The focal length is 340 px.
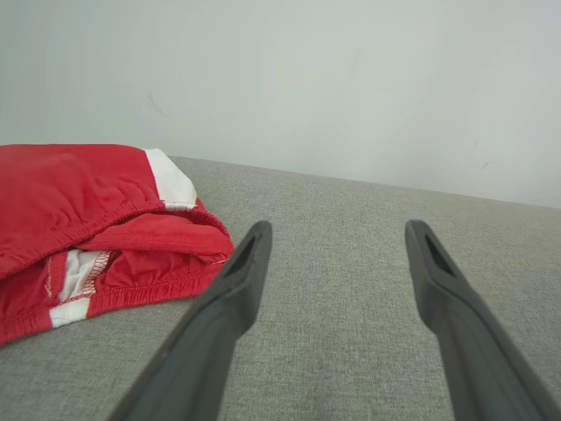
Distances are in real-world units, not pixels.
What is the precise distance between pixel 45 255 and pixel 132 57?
41.1cm

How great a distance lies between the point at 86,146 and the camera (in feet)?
1.005

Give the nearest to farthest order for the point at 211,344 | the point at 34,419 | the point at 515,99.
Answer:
the point at 211,344, the point at 34,419, the point at 515,99

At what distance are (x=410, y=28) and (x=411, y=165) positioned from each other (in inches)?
8.27

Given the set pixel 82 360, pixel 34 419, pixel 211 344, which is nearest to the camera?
pixel 211 344

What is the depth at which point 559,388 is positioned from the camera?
16.8 cm

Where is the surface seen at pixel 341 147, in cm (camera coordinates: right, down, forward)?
(9.8, -10.4, 54.3)

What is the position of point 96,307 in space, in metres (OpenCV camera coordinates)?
(-0.102, 0.054, 0.206)

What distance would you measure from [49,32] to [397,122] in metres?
0.535

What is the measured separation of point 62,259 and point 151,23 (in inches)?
16.34

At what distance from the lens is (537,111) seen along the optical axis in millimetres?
476

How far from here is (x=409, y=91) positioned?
0.490 meters

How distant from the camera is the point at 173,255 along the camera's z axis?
0.218m

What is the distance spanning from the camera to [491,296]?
224mm

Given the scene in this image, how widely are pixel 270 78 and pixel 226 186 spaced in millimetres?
239

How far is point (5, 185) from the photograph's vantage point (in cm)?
23.5

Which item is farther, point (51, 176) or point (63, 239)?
point (51, 176)

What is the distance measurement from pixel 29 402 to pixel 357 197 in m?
0.288

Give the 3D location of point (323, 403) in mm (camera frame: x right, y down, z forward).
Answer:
(21, 94, 165)

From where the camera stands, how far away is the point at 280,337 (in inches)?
7.68

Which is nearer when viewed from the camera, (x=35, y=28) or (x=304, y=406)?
(x=304, y=406)

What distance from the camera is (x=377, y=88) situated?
1.622ft

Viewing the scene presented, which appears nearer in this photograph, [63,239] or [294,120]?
[63,239]
